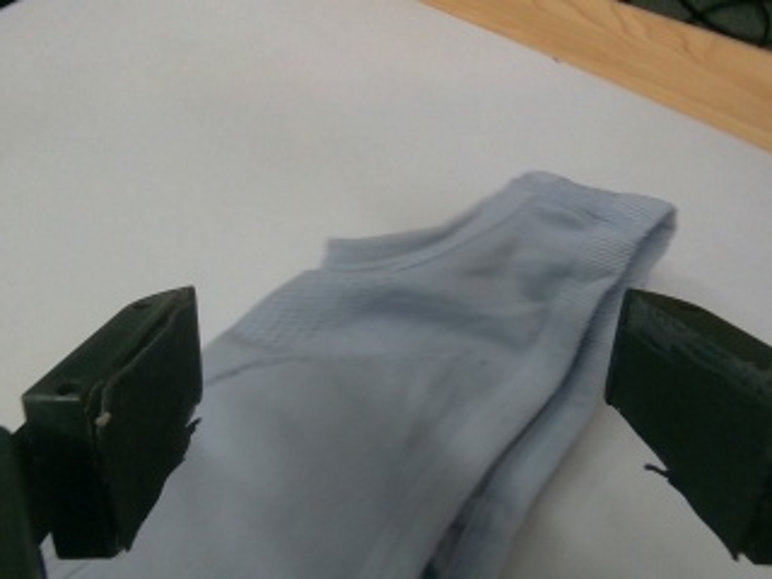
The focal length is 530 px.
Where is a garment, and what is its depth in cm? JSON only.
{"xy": [406, 375], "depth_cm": 18.8}
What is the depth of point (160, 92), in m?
0.333
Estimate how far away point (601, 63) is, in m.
0.312
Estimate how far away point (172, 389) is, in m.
0.082
